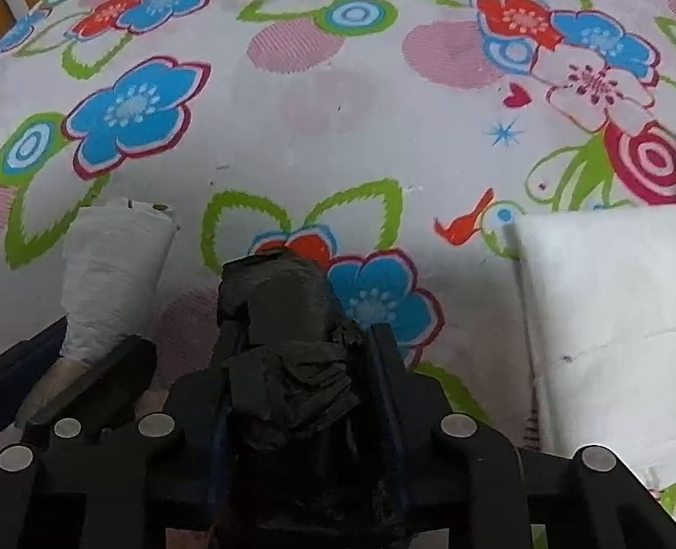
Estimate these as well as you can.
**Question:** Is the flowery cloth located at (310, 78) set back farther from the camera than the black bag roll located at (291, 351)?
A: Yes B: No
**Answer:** A

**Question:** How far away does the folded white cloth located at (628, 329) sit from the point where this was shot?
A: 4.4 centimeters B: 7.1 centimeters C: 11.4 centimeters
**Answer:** C

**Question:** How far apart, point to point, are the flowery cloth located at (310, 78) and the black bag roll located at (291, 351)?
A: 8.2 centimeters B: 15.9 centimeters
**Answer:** B

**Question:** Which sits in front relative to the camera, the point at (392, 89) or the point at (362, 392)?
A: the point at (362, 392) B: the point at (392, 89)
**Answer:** A

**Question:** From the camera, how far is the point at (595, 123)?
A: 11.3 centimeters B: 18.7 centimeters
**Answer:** B

